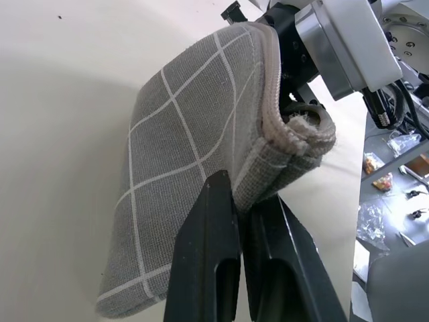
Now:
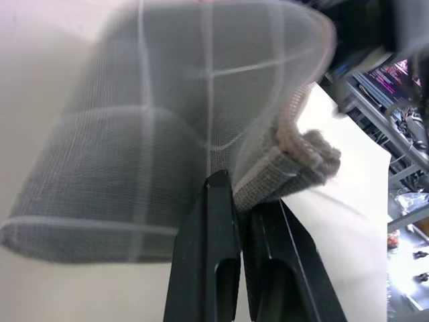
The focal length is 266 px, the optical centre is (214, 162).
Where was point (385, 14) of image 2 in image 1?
out of view
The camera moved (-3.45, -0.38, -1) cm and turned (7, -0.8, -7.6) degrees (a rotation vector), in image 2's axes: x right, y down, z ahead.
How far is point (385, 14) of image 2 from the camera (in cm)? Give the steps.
Match in image 1: out of view, so can't triangulate
Estimated depth ≈ 14.8 cm
